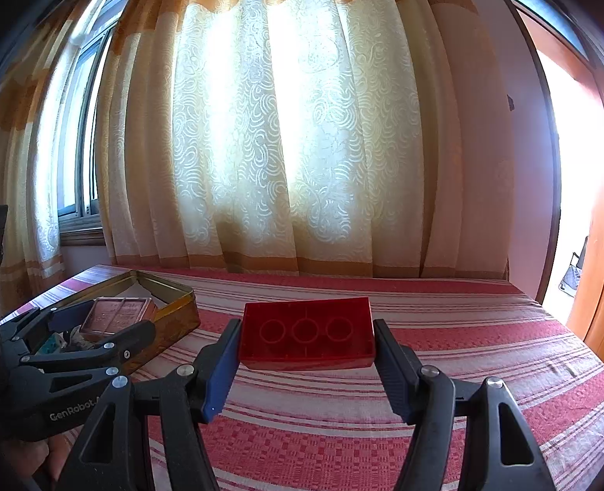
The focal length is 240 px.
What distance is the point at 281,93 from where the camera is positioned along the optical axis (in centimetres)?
39.6

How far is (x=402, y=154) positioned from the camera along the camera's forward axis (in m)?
0.40

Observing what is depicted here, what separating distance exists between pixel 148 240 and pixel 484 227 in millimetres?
782

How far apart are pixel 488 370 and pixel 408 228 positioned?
305 mm

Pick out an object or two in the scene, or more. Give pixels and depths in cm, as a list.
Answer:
- copper box (117, 314): 13.9 cm
- red translucent block (307, 331): 10.4 cm
- tin (179, 320): 26.5 cm

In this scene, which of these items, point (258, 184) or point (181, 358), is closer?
point (181, 358)

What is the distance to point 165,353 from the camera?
236mm

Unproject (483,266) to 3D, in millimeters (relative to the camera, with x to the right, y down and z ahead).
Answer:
(415, 40, 430)

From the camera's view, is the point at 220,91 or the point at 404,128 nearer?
the point at 404,128

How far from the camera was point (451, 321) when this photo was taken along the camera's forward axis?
0.30m

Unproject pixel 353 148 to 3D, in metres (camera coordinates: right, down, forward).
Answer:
(0.091, -0.174, 0.396)

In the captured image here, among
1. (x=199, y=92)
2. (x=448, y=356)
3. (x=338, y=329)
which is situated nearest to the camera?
(x=338, y=329)

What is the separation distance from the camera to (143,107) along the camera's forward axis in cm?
40.4

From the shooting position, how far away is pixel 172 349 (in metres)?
0.25

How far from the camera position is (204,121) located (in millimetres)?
436

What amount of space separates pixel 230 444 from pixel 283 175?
415 millimetres

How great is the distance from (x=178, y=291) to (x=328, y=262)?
290 mm

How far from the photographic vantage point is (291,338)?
0.335 feet
